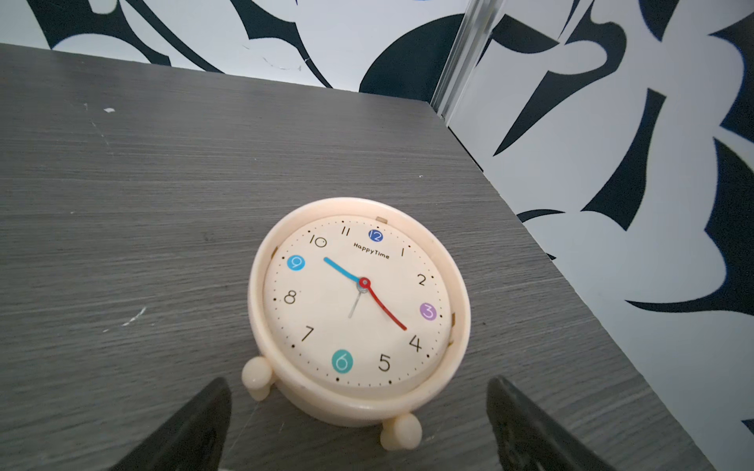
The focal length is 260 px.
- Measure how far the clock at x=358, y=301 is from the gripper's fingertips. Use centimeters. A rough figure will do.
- 5cm
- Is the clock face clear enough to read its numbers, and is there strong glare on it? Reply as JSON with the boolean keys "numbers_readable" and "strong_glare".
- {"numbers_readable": true, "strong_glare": false}
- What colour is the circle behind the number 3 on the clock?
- The circle behind the number 3 is purple.
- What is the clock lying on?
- The clock is lying on a grey surface with a wood-grain pattern.
